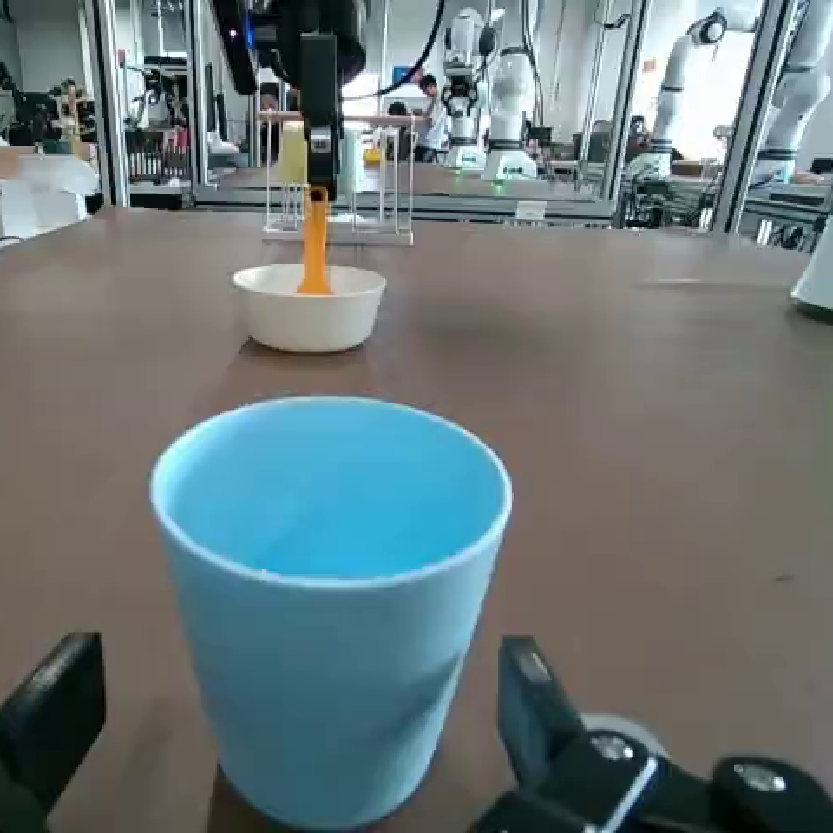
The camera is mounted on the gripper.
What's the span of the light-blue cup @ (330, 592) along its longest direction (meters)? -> 0.100 m.
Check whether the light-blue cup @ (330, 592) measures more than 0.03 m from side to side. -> Yes.
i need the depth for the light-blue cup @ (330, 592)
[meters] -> 0.114 m.
